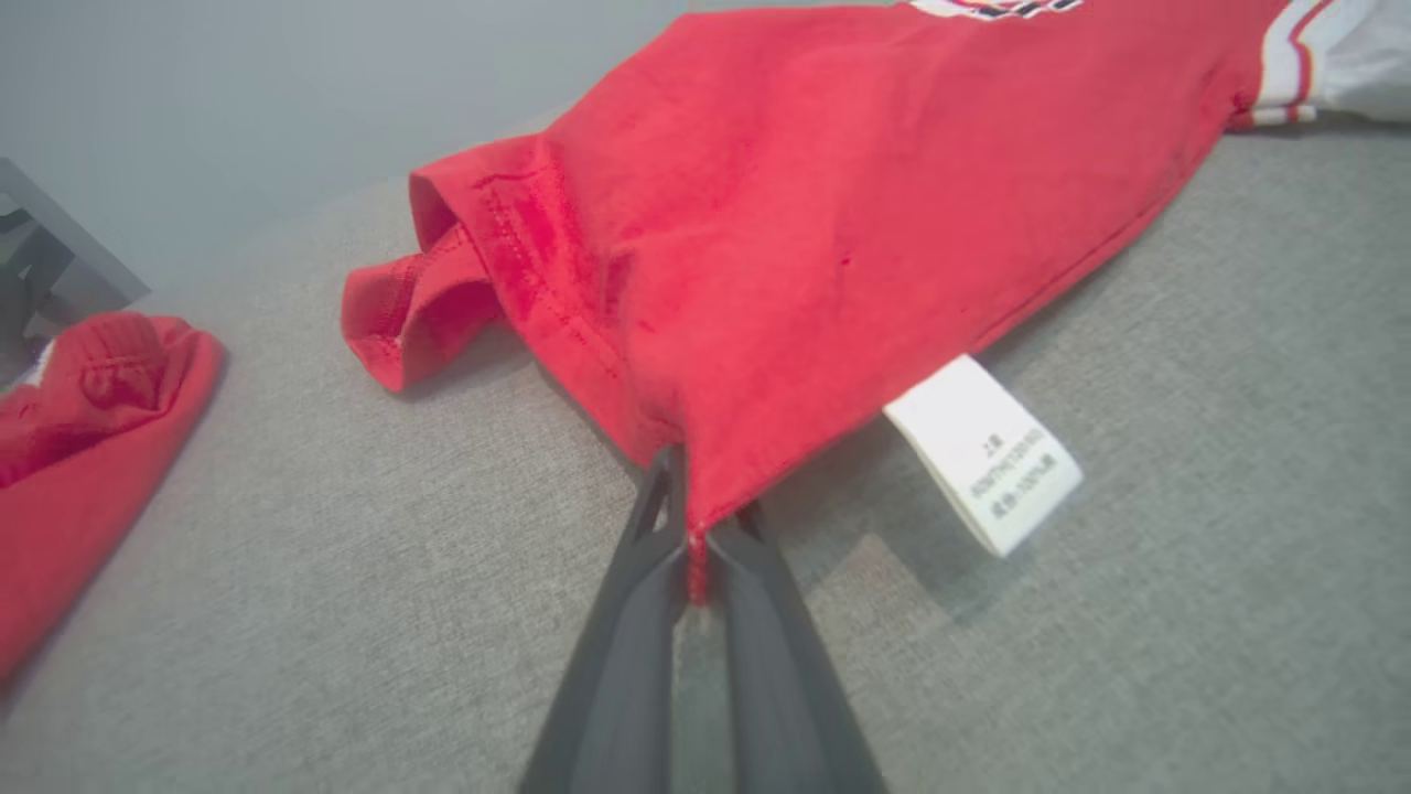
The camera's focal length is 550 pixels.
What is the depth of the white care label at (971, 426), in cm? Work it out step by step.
Real span ≈ 3.2 cm
Edge pixels: (933, 375), (1042, 521)
Span in pixels = √((1042 - 933)² + (521 - 375)²) = 182 px
Depth = focal length · real span / span in pixels = 550 · 3.2 / 182 = 9.7 cm
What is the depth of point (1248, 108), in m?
0.174
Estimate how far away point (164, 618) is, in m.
0.145
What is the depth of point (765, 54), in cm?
15.4
